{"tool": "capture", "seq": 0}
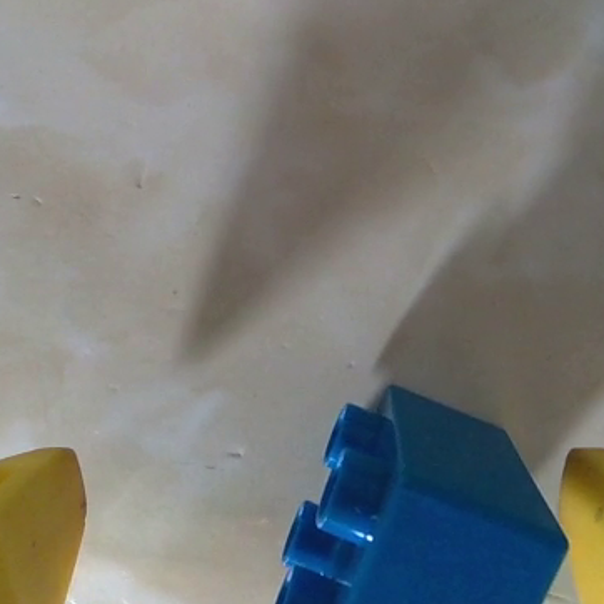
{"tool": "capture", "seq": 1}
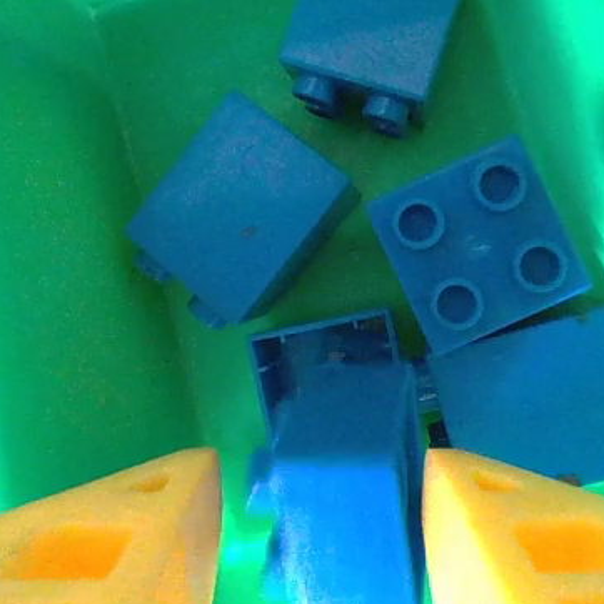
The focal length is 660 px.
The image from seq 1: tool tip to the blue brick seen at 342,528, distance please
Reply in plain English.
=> 0.8 centimeters away.
